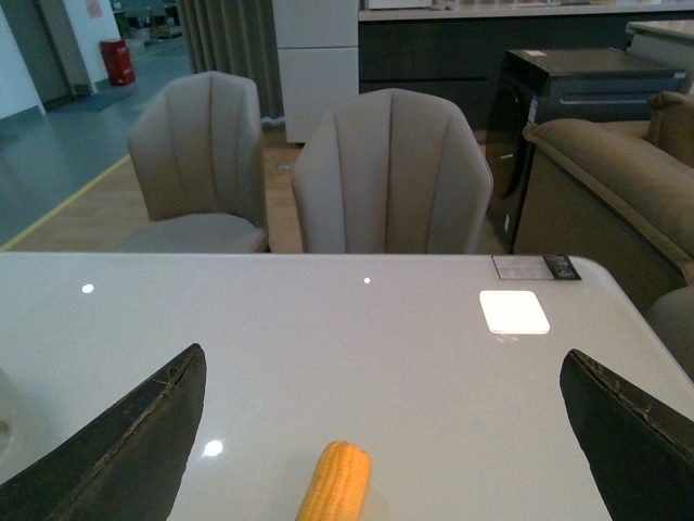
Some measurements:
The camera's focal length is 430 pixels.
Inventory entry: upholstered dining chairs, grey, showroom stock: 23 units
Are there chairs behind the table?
Yes, there are padded chairs behind the table.
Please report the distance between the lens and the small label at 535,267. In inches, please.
approximately 30.0 in
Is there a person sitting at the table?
No, nobody is sitting at the table.
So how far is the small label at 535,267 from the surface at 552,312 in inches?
approximately 4.7 in
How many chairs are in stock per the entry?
23 units
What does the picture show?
A white table with an orange, ridged, corn-like object on it sits between two dark gripper fingers, with padded chairs, a sofa and kitchen-style units behind.
